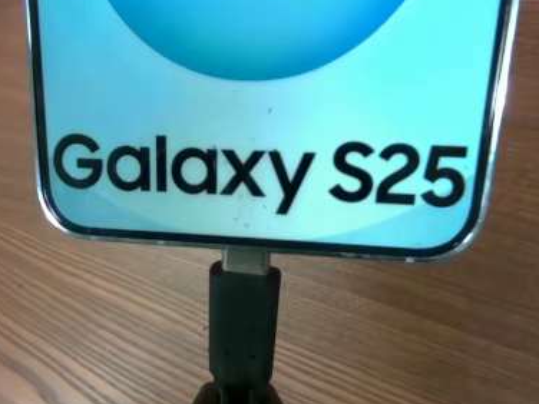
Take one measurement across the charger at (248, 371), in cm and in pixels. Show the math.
Actual span ≈ 1.2 cm
Opposite edges: (210, 371), (271, 371)
Span in pixels = 271 - 210 = 61 px
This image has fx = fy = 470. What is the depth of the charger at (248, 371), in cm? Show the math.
Distance = focal length · actual span / span in pixels = 470 · 1.2 / 61 = 9.2 cm
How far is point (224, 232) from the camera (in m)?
0.077
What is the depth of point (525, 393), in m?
0.268
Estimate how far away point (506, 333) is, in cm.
27.7
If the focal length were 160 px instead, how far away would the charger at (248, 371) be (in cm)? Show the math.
Distance = focal length · actual span / span in pixels = 160 · 1.2 / 61 = 3.1 cm
